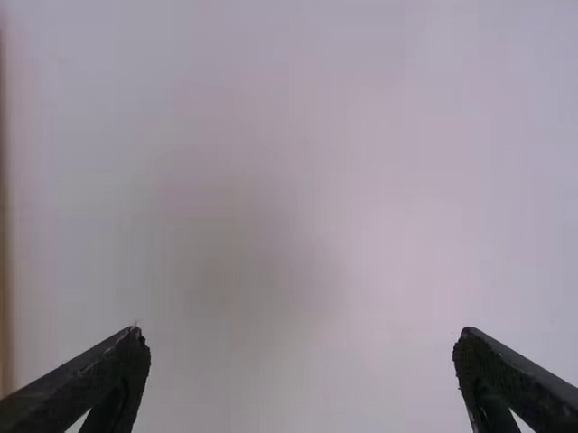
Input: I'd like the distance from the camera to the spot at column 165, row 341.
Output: Roughly 200 millimetres.
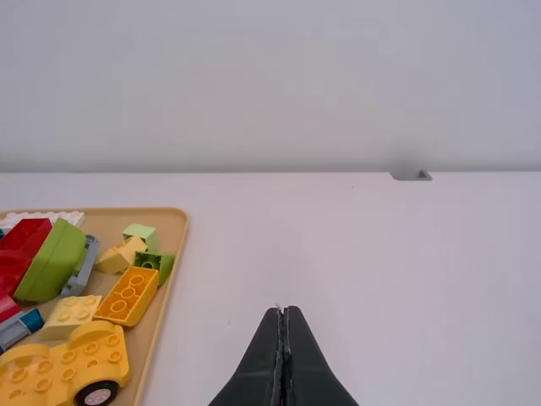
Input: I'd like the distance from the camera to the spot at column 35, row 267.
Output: Roughly 296 millimetres.
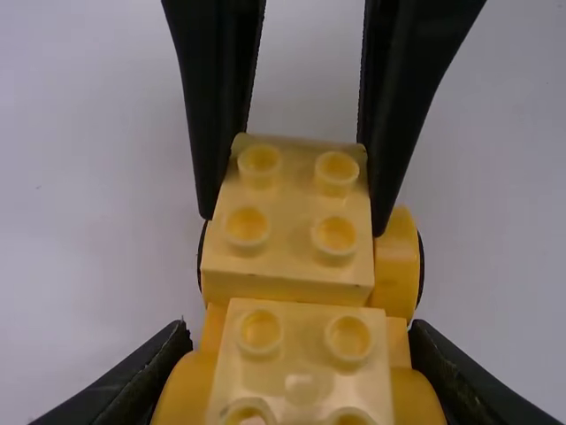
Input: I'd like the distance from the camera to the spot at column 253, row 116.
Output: Roughly 171 millimetres.
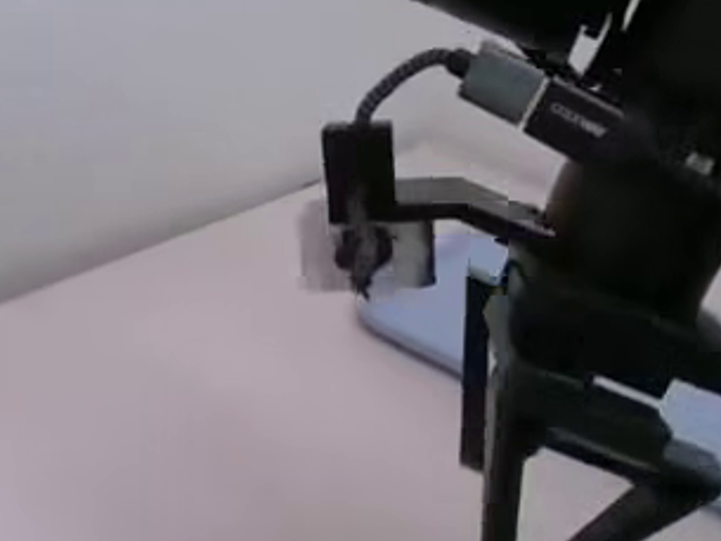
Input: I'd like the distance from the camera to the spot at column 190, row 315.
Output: Roughly 588 millimetres.
